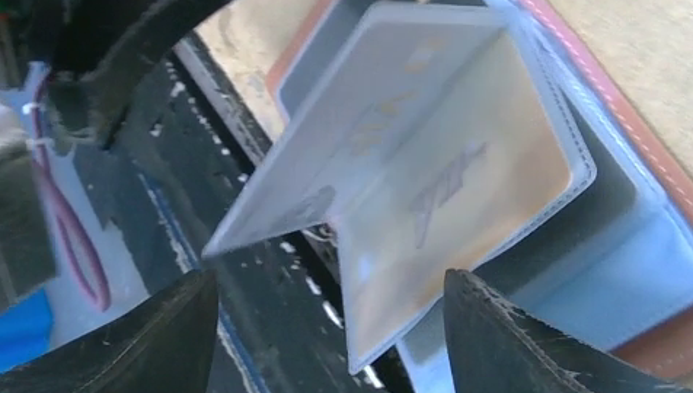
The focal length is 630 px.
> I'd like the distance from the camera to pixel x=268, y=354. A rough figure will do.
About 27 centimeters.
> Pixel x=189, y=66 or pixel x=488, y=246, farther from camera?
That would be pixel x=189, y=66.
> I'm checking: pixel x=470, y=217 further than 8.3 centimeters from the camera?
yes
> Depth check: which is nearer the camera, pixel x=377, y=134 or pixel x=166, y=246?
The closer one is pixel x=377, y=134.
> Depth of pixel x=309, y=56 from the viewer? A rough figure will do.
Looks like 23 centimeters.
